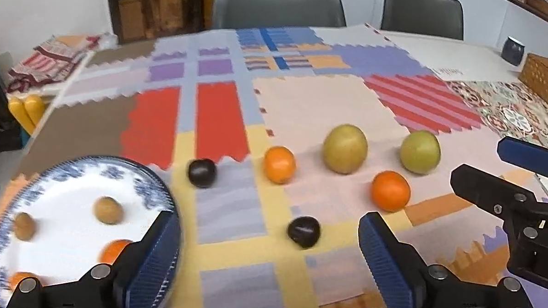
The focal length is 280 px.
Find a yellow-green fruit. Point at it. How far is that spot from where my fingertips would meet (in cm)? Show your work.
Where the fingertips would meet: pixel (268, 215), depth ≈ 13.1 cm
Yellow-green fruit: pixel (345, 145), depth ≈ 27.1 cm
Forward = object depth − fingertip depth = 27.1 − 13.1 = 14.0 cm
Right of the fingertips ≈ 7.5 cm
Down from the fingertips ≈ -3.1 cm
Distance = √(forward² + right² + down²) = √(14.0² + 7.5² + (-3.1)²) = 16.2 cm
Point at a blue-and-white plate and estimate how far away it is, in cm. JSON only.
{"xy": [67, 244], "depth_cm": 20.1}
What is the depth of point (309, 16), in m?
0.70
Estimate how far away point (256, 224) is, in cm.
24.3
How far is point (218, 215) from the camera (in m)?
0.25
